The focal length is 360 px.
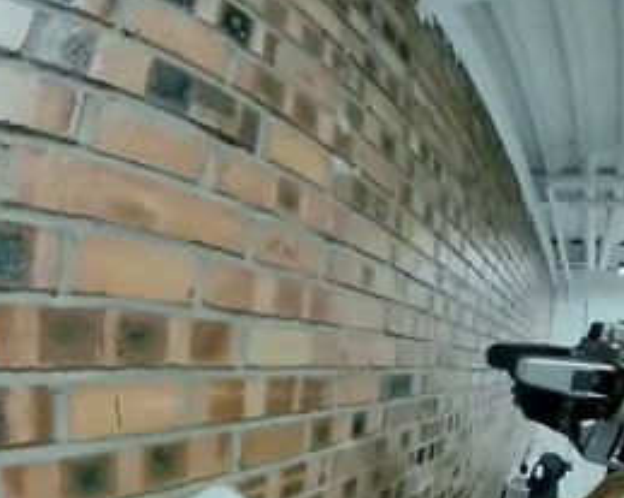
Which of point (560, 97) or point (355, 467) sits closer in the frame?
point (355, 467)

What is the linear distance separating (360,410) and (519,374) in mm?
316

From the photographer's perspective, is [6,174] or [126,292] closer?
[6,174]

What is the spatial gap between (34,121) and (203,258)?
0.620ft

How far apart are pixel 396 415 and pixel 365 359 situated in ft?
0.595

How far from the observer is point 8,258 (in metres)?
0.229

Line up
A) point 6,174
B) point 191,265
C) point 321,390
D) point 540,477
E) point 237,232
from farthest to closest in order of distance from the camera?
point 540,477 → point 321,390 → point 237,232 → point 191,265 → point 6,174

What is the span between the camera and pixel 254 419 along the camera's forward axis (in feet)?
1.248

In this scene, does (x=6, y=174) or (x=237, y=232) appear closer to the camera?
(x=6, y=174)

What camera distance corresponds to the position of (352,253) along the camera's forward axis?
1.847ft

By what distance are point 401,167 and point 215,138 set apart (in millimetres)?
411

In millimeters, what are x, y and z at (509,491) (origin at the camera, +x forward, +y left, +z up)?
(1573, -1154, -1277)

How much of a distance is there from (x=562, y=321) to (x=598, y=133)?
2.274 metres

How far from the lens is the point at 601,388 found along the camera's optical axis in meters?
0.277

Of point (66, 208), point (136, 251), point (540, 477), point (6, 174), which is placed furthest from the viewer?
point (540, 477)

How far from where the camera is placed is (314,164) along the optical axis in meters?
0.510

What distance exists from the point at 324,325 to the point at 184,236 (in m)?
0.234

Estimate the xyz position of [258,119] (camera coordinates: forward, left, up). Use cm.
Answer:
(43.9, 5.9, 15.1)

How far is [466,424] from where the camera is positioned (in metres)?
1.030

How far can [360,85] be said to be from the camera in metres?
0.617

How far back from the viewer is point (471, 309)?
3.416 ft

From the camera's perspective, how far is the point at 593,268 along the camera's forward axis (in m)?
3.267

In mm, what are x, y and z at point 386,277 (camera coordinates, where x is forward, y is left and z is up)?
(641, -130, -47)
